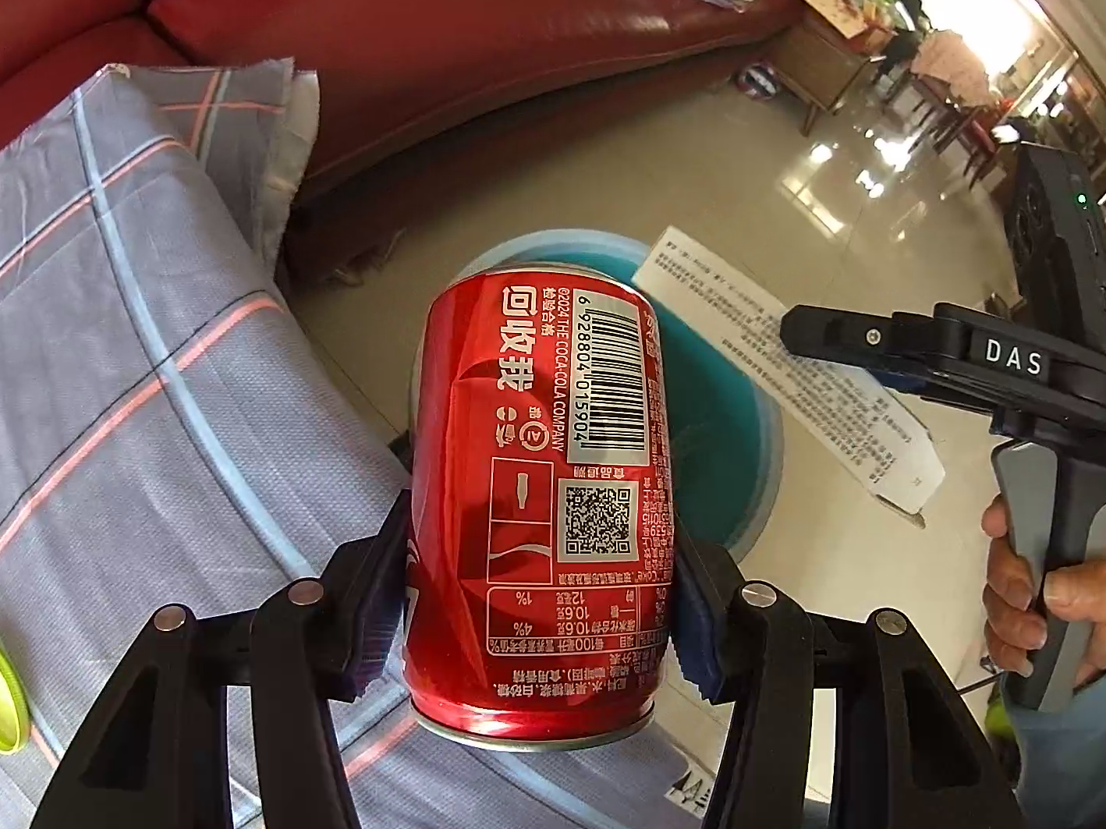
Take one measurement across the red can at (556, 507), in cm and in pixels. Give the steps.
Actual span ~ 4.9 cm
Opposite edges: (412, 501), (671, 513)
Apparent span = sqrt((671 - 412)**2 + (513 - 501)**2) = 259 px
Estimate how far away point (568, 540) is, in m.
0.078
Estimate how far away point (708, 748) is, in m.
0.558
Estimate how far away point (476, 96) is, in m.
0.478
